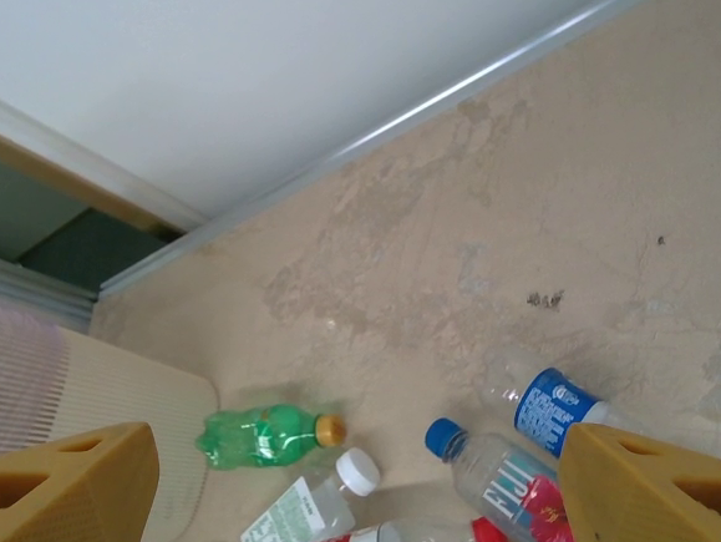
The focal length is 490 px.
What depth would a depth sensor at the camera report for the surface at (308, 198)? Roughly 0.669 metres
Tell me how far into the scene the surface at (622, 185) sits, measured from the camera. Roughly 0.426 metres
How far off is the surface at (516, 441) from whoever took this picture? Roughly 0.398 metres
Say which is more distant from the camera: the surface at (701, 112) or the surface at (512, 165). The surface at (512, 165)
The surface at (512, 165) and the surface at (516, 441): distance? Roughly 0.267 metres
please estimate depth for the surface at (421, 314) Roughly 0.496 metres
